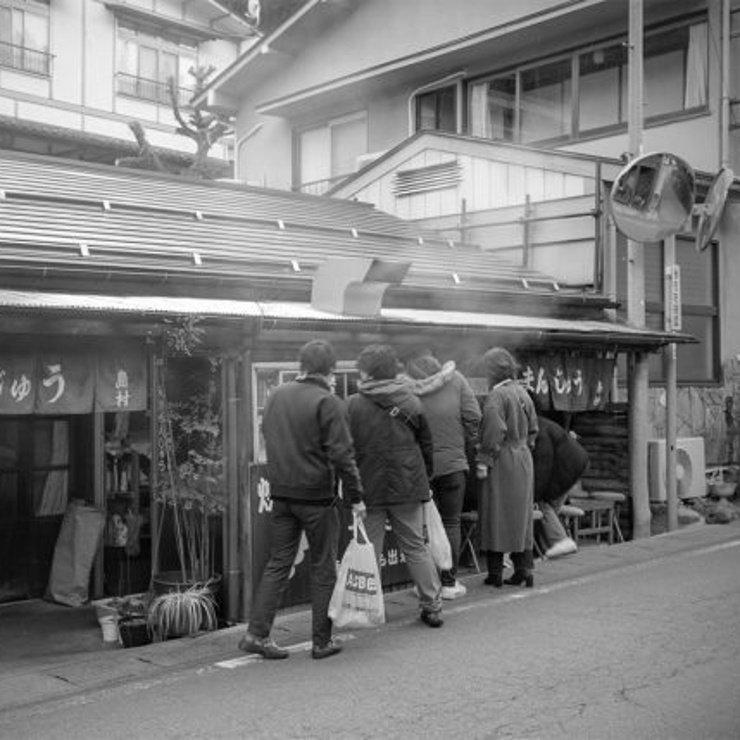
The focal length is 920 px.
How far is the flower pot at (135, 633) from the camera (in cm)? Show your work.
Endpoints: (118, 633), (151, 633)
Actual span ≈ 28.2 cm
Apparent span = 151 - 118 = 33 px
Depth = focal length × actual span / apparent span = 920 × 28.2 / 33 = 786.2 cm
